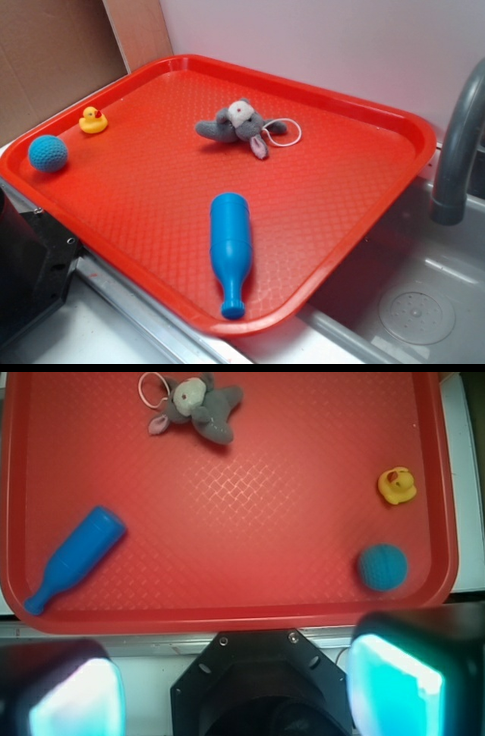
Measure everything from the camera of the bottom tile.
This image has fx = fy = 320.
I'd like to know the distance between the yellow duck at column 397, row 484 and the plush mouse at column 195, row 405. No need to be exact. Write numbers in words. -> nineteen centimetres
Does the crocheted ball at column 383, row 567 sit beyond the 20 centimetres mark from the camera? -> yes
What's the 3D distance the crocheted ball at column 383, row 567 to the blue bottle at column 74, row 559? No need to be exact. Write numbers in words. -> twenty-five centimetres
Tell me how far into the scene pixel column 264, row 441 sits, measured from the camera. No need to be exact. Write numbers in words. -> twenty-nine centimetres
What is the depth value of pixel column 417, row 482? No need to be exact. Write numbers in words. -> twenty-nine centimetres
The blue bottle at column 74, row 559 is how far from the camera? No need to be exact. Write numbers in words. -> twenty-five centimetres
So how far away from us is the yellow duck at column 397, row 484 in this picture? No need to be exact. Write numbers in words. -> twenty-eight centimetres
